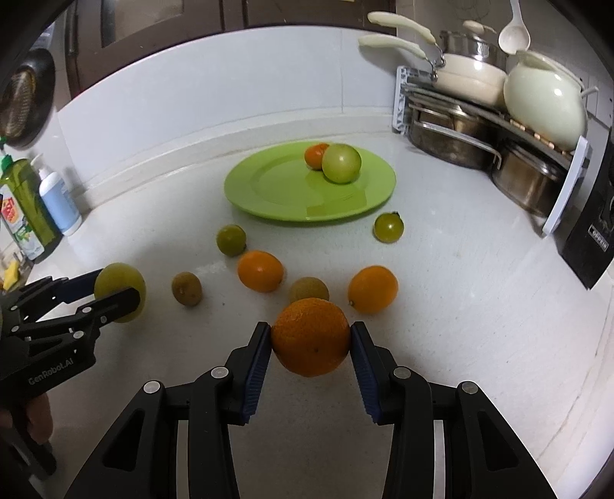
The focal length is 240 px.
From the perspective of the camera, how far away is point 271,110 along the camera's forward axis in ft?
1.257

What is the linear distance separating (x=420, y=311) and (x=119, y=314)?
0.223 m

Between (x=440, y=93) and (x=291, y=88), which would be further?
(x=291, y=88)

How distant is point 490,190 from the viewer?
0.991 feet

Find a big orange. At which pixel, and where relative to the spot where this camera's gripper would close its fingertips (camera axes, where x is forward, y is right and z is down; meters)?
(310,337), offset (-0.027, -0.001, -0.004)

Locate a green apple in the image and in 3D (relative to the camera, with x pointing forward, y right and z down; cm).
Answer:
(340,162), at (25.9, 3.6, -12.0)

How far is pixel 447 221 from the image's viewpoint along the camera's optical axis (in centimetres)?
24.3

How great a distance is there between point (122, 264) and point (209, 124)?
341 mm

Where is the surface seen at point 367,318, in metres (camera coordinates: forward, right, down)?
(0.168, 0.042, 0.040)

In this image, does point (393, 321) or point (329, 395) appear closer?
point (329, 395)

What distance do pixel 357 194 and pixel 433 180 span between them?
0.151 metres

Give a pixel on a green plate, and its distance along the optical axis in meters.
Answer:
(276, 192), 0.282 meters

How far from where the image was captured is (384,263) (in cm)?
20.3

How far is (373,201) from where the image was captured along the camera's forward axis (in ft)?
0.779

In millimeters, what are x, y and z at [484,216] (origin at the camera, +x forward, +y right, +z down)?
(251, 234, -64)

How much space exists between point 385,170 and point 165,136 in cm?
39.6

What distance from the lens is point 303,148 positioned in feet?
1.159

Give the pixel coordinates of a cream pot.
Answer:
[545,103]

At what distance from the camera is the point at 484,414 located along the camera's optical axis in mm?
47

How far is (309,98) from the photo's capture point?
0.387m

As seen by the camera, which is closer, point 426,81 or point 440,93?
point 440,93
